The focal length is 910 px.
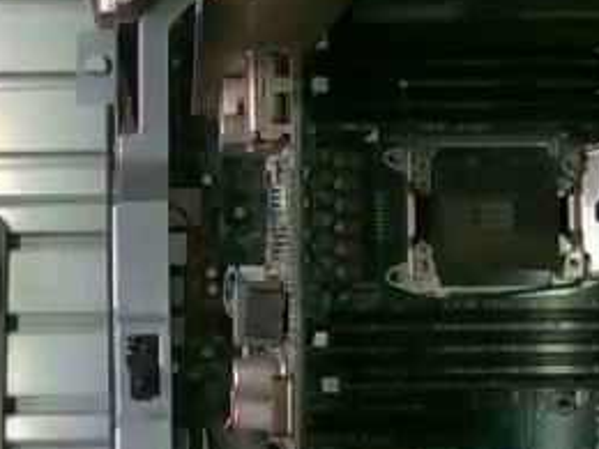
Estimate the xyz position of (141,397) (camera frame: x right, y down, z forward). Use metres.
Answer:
(-0.047, 0.052, 0.265)

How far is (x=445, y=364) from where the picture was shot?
0.43 metres

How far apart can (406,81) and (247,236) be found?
105 mm

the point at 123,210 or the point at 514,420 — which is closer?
the point at 123,210

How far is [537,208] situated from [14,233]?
0.25m

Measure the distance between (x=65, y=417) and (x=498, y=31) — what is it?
0.910 ft

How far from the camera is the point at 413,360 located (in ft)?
1.39

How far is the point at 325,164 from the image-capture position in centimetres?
43.4

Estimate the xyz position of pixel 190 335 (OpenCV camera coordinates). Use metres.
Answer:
(-0.050, 0.051, 0.411)

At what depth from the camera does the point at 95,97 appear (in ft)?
1.46

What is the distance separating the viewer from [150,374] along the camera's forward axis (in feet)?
0.87

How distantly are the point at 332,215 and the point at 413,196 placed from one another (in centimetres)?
3.8

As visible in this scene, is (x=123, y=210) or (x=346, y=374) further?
(x=346, y=374)

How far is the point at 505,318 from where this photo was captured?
432 millimetres

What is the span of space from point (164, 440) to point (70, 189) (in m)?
0.21

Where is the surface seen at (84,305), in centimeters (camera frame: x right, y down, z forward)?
(-10.5, 3.9, 43.1)

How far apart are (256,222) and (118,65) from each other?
0.480 feet

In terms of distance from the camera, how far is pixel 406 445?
1.377ft

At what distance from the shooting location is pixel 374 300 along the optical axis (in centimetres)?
42.7

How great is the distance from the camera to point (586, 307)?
0.44 m
